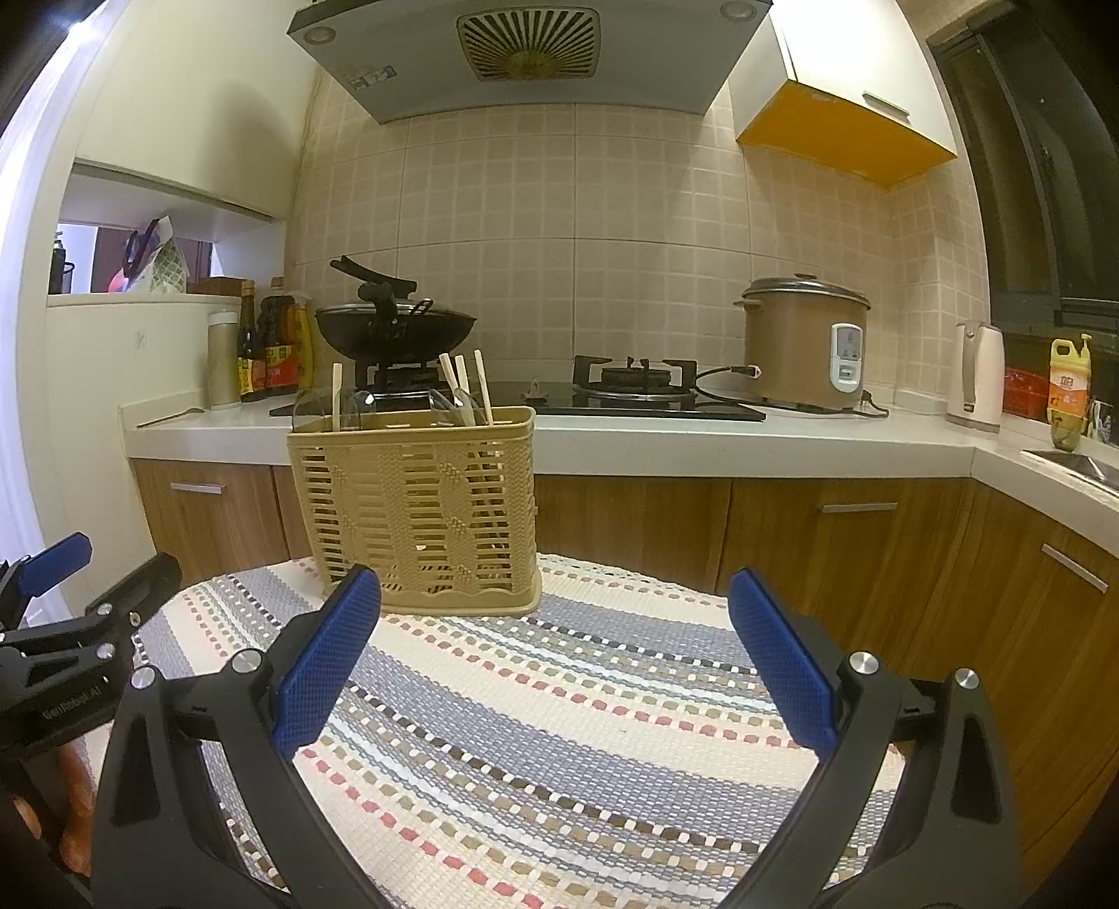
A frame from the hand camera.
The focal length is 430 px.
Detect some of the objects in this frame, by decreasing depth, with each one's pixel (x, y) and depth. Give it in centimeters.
- yellow detergent bottle: [304, 347]; 97.5 cm
- black gas stove: [599, 386]; 73.9 cm
- brown rice cooker: [805, 342]; 66.7 cm
- black wok: [382, 330]; 62.8 cm
- beige plastic basket: [443, 516]; 28.8 cm
- striped woven tablecloth: [616, 742]; 19.3 cm

